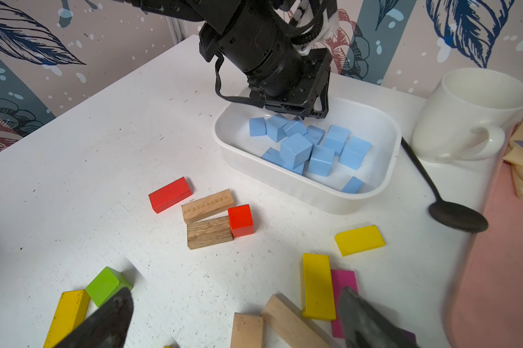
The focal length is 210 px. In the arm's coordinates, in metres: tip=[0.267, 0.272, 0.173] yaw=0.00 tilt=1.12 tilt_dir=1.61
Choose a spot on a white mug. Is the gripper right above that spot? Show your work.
White mug: at (475, 126)
Where the gripper would land: (247, 324)
Error right in the image: about 0.276 m
Error up in the image: about 0.177 m
Image right, in the arm's axes = (cos(yaw), sin(yaw)) = (cos(0.00), sin(0.00)) = (1.000, 0.000)
Image up, in the arm's axes = (-sin(yaw), cos(yaw)) = (0.000, 1.000)
Move = error right * image right + error up * image up = 0.276 * (1.000, 0.000) + 0.177 * (0.000, 1.000) = (0.276, 0.177) m
New position = tip + move = (0.267, 0.272) + (0.276, 0.177) = (0.543, 0.449) m
Distance to move = sqrt(0.276^2 + 0.177^2) = 0.328 m
Lined up (within 0.02 m)? 0.328 >= 0.02, so no
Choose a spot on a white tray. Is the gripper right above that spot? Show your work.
White tray: at (370, 124)
Where the gripper would land: (247, 324)
Error right in the image: about 0.192 m
Error up in the image: about 0.233 m
Image right, in the arm's axes = (cos(yaw), sin(yaw)) = (cos(0.00), sin(0.00)) = (1.000, 0.000)
Image up, in the arm's axes = (-sin(yaw), cos(yaw)) = (0.000, 1.000)
Move = error right * image right + error up * image up = 0.192 * (1.000, 0.000) + 0.233 * (0.000, 1.000) = (0.192, 0.233) m
New position = tip + move = (0.267, 0.272) + (0.192, 0.233) = (0.459, 0.505) m
Distance to move = sqrt(0.192^2 + 0.233^2) = 0.302 m
Lined up (within 0.02 m)? 0.302 >= 0.02, so no
